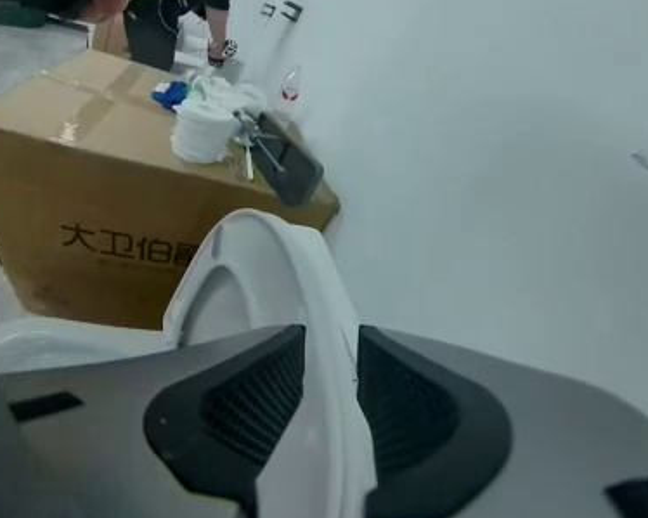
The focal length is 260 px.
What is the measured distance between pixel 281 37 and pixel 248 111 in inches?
48.63

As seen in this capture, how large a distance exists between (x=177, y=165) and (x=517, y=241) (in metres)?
0.567

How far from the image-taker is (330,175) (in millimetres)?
665

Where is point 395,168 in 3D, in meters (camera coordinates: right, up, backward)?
(0.139, 0.170, -0.470)

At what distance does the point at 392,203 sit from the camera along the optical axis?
0.477 metres

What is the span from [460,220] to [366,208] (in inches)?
8.64

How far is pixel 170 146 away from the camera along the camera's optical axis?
1.533ft

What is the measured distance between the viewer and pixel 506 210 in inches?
11.71

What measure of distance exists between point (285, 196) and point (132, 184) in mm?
301

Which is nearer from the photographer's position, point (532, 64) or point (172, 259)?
point (532, 64)

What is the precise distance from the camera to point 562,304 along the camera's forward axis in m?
0.241

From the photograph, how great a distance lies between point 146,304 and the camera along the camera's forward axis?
0.689 metres

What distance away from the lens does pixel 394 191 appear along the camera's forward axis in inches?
18.61

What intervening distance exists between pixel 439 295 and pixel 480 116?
11.13 inches

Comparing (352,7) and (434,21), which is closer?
(434,21)

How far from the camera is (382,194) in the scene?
500 millimetres

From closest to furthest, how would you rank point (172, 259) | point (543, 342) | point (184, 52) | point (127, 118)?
1. point (543, 342)
2. point (127, 118)
3. point (172, 259)
4. point (184, 52)

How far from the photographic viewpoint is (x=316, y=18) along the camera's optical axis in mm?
884

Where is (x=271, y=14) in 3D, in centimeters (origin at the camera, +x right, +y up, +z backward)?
(-52.7, 219.4, -173.2)

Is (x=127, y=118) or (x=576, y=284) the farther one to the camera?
(x=127, y=118)

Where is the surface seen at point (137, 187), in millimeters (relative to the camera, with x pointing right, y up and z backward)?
(-355, 119, -428)

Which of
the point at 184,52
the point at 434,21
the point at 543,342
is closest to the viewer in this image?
the point at 543,342

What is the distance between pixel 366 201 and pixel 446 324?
293mm
